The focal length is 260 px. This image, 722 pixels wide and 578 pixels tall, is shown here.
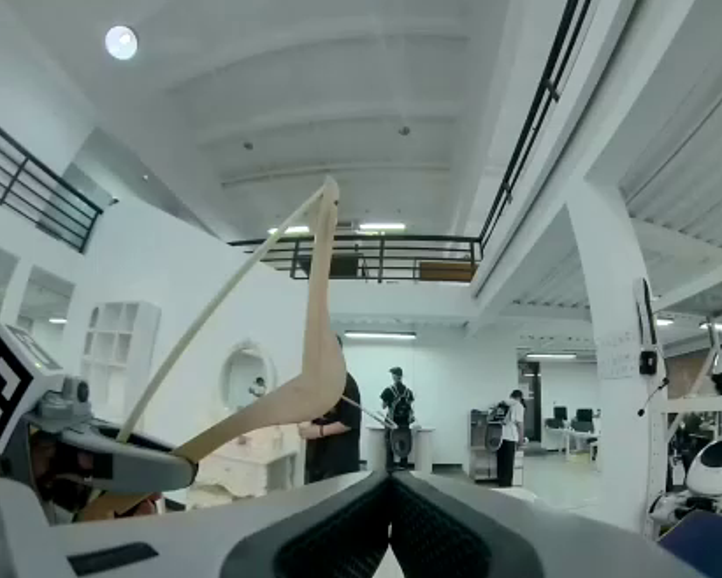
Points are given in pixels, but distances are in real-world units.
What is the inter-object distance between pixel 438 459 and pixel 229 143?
723.8 centimetres

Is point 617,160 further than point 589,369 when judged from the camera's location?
No

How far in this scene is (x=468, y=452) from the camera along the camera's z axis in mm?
3745

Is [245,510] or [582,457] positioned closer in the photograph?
[245,510]

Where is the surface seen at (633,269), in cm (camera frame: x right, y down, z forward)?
(129.4, -15.2, 90.6)

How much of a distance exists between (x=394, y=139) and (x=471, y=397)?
4976 mm

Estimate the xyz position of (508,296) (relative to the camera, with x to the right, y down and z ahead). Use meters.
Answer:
(1.672, 0.042, 2.744)

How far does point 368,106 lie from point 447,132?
1.47m

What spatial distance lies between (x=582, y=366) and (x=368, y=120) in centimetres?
664.7

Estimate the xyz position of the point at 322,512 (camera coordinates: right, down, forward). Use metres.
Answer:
(-0.014, 0.069, 0.065)

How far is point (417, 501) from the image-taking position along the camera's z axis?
2.95 inches

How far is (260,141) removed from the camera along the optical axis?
5.04m

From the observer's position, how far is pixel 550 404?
4.35 m

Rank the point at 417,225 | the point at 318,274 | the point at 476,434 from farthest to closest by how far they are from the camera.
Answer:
the point at 417,225 > the point at 476,434 > the point at 318,274

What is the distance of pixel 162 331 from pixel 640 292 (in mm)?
3539

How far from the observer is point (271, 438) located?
5.810ft

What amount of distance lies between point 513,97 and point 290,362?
407.9cm

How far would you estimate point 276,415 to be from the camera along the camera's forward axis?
0.22 metres

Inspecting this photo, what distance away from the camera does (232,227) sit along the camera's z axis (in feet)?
23.96

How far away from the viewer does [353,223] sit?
6907 mm

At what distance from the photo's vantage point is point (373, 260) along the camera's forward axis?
4156 mm

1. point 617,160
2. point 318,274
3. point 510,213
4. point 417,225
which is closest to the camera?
point 318,274

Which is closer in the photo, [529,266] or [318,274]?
[318,274]
